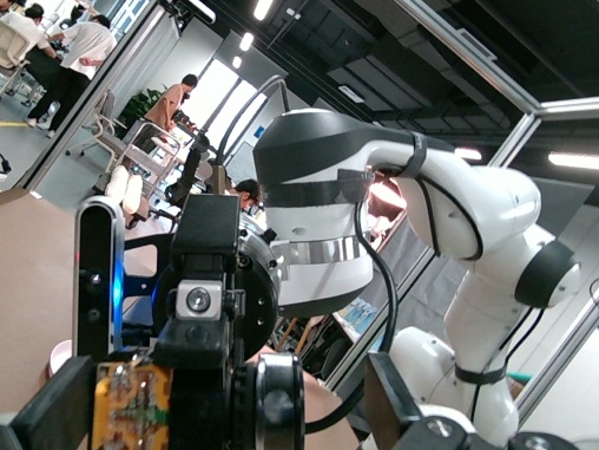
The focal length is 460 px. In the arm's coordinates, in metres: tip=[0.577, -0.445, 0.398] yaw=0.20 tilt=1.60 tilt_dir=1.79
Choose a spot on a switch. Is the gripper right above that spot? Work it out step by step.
Switch: pixel (135, 417)
Where the gripper would land: (233, 362)
Error right in the picture ≈ -0.019 m
Error up in the picture ≈ -0.026 m
Picture right, in the arm's axes = (cos(yaw), sin(yaw)) = (cos(0.20), sin(0.20)) = (0.980, 0.199)
Picture up, in the arm's axes = (-sin(yaw), cos(yaw)) = (-0.199, 0.980)
Move = error right × picture right + error up × picture up = -0.019 × (0.980, 0.199) + (-0.026) × (-0.199, 0.980) = (-0.013, -0.029) m
Goal = tip + move = (0.577, -0.445) + (-0.013, -0.029) = (0.564, -0.474) m
Distance to move = √((-0.013)² + (-0.029)²) = 0.032 m
Lined up (within 0.02 m)? 0.032 ≥ 0.02, so no
